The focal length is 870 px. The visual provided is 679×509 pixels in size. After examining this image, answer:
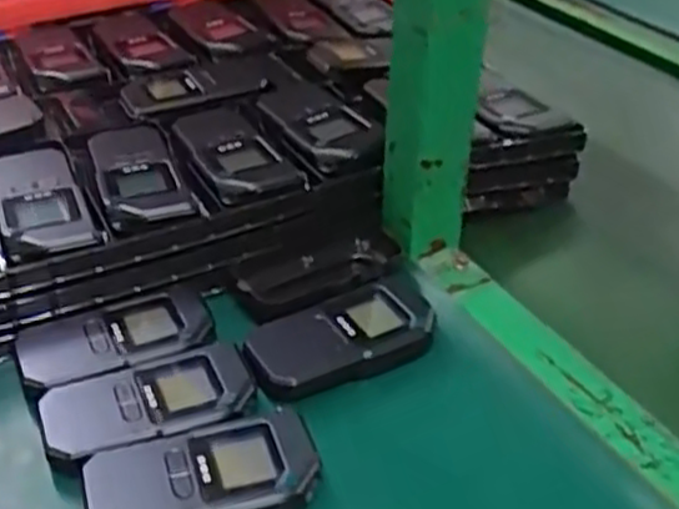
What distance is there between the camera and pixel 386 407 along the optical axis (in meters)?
0.49

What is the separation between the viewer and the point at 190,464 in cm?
43.3

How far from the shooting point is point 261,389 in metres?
0.49

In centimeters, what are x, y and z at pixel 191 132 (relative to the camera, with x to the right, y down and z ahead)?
(-10.8, -8.9, 63.0)

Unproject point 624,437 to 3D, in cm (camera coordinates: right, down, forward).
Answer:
(15.0, 9.7, 47.6)

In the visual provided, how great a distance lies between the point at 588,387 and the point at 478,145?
7.73 inches

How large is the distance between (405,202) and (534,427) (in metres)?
0.17

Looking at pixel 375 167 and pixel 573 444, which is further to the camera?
pixel 375 167

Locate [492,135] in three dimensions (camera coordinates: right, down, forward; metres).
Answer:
(0.108, -0.085, 0.642)

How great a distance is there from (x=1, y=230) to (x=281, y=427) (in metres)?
0.21

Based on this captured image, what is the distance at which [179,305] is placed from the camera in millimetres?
545

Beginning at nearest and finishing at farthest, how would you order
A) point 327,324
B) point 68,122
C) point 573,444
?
point 573,444, point 327,324, point 68,122

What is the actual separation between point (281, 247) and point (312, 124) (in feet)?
0.36

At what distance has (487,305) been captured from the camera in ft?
1.81

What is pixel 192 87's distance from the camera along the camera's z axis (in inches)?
26.75

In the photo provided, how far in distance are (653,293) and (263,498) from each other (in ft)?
1.58

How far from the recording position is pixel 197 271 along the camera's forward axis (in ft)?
1.80

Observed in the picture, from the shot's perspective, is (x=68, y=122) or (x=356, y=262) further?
(x=68, y=122)

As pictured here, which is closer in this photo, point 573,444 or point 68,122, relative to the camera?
point 573,444

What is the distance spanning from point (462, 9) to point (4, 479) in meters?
0.36

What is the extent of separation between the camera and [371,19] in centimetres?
79.7

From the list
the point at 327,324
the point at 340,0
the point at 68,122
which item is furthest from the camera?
the point at 340,0

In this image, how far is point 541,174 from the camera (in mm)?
652
